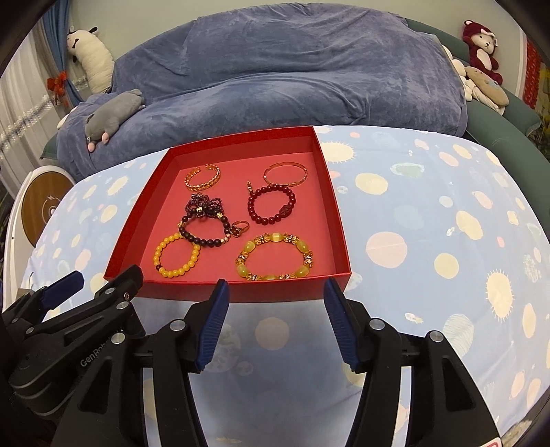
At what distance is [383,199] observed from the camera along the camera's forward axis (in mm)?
249

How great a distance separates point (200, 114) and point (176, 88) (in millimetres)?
573

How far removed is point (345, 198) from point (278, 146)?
0.14 metres

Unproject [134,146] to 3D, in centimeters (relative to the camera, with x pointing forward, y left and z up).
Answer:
(76.4, 65.0, 38.7)

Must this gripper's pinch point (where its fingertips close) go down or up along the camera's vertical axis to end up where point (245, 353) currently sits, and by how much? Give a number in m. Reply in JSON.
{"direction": "down", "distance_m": 0.070}

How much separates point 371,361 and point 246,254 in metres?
0.17

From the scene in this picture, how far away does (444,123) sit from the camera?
66.2cm

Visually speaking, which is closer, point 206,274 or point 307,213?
point 206,274

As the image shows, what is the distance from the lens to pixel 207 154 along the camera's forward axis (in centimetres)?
32.5

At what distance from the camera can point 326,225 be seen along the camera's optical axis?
9.24 inches

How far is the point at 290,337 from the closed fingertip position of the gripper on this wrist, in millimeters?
69

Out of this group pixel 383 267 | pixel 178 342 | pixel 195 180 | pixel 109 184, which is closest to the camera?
pixel 178 342

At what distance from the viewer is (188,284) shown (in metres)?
0.16

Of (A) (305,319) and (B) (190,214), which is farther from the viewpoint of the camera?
(B) (190,214)

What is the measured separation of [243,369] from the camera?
15.4 centimetres

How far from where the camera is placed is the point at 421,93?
0.65 m

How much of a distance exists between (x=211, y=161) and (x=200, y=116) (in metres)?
0.55

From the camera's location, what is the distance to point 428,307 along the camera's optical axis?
0.522ft

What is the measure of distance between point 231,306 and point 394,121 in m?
0.91

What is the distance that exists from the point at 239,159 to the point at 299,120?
20.75 inches

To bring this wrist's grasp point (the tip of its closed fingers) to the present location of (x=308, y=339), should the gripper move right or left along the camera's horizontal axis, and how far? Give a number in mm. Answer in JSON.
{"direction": "right", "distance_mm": 27}

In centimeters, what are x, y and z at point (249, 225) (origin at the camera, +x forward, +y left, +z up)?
(24.9, 3.1, 0.7)

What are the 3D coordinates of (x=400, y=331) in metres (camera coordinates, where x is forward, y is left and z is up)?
(0.153, -0.112, -0.090)

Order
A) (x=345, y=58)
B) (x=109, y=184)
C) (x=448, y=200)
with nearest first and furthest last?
1. (x=448, y=200)
2. (x=109, y=184)
3. (x=345, y=58)

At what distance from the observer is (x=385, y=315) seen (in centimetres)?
16.5

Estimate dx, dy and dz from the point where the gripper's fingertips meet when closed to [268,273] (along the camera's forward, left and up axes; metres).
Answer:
(0.078, 0.009, -0.005)

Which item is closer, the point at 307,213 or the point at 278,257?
the point at 278,257
